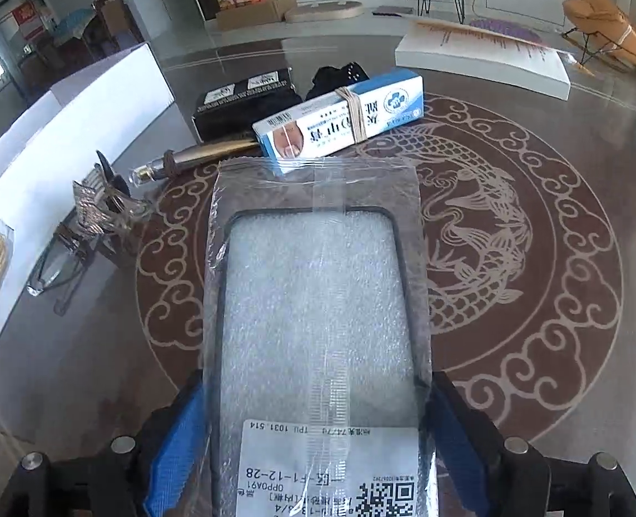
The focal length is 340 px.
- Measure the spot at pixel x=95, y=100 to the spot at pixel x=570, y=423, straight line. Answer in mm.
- Approximately 505 mm
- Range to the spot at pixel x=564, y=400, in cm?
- Approximately 13.1 cm
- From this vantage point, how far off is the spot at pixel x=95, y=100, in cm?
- Approximately 30.5 cm
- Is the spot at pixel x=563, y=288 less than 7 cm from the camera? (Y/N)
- N
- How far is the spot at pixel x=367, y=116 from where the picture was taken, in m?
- Approximately 0.257 m
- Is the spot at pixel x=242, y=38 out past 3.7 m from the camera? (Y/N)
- N
